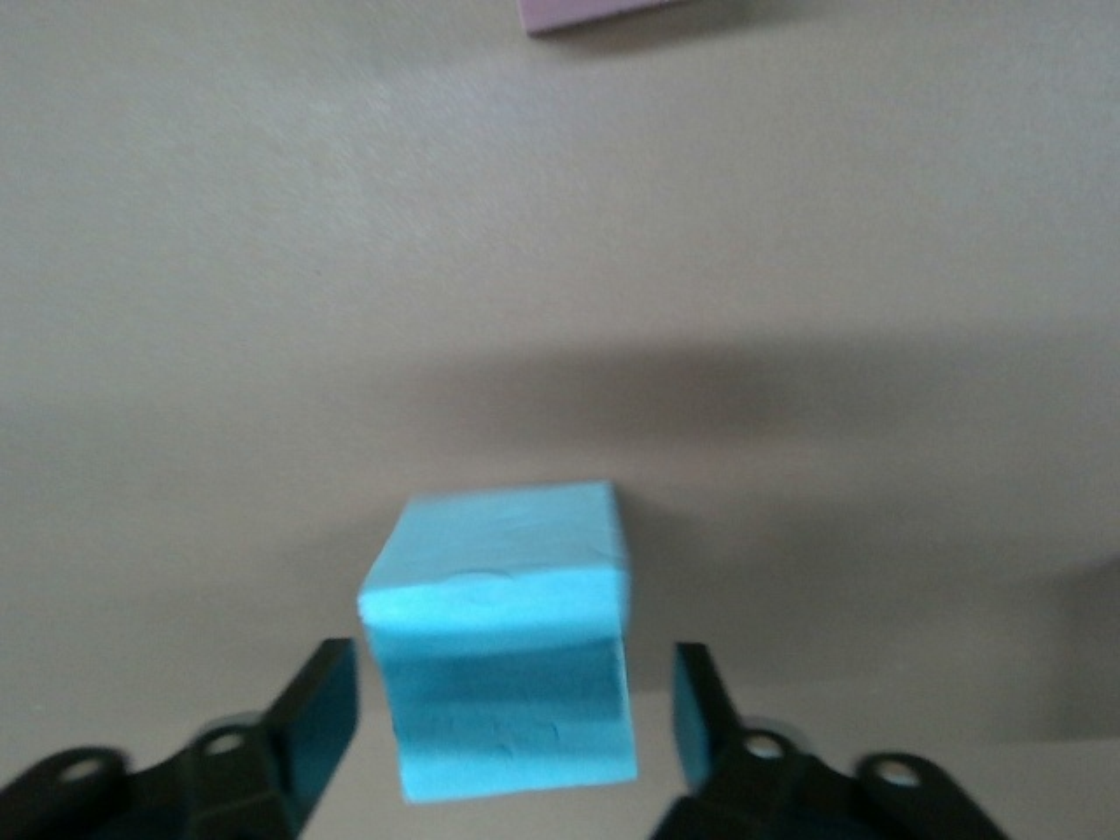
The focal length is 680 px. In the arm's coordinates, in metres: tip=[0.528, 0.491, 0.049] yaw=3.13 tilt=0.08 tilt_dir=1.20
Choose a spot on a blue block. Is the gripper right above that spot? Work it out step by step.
Blue block: pixel (496, 590)
Spot straight below the gripper: (520, 664)
Offset right in the picture ≈ -0.005 m
Offset up in the picture ≈ 0.020 m
Picture right, in the arm's axes = (cos(yaw), sin(yaw)) = (cos(3.13), sin(3.13)) = (-1.000, 0.012)
Picture up, in the arm's axes = (-sin(yaw), cos(yaw)) = (-0.012, -1.000)
Move = offset right · picture right + offset up · picture up = -0.005 · (-1.000, 0.012) + 0.020 · (-0.012, -1.000) = (0.005, -0.020) m
New position = tip + move = (0.528, 0.491) + (0.005, -0.020) = (0.533, 0.471) m
Distance to move = √(0.005² + (-0.020)²) = 0.021 m
Lined up (within 0.02 m)? 0.021 ≥ 0.02, so no
